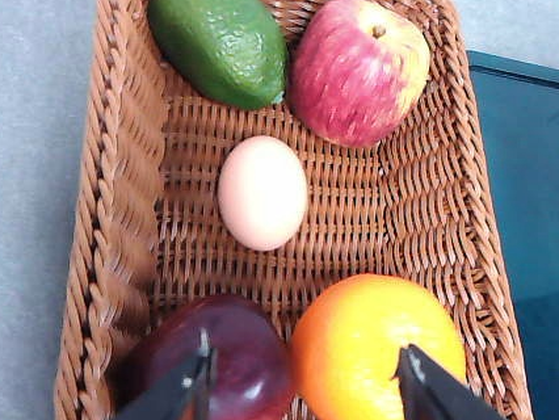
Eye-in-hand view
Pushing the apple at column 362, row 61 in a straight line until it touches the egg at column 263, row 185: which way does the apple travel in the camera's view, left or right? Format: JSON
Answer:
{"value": "left"}
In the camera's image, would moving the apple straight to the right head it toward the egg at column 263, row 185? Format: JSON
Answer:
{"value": "no"}
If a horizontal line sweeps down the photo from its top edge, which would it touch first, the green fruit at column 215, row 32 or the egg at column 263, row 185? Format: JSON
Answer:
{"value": "the green fruit"}
